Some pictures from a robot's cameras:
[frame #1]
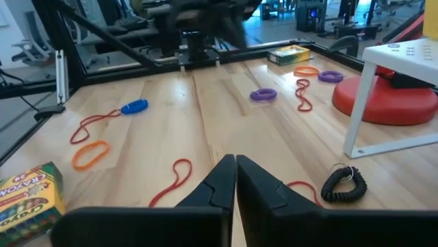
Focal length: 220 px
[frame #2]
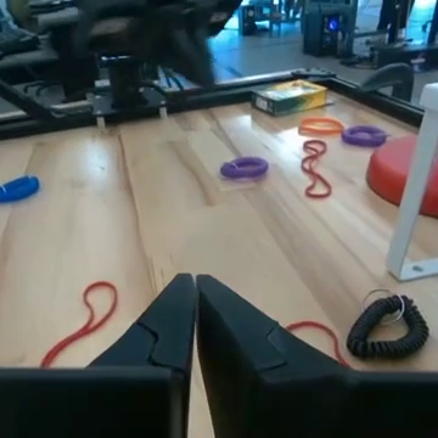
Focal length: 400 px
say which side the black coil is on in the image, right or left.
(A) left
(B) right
B

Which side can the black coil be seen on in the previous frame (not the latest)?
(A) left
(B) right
B

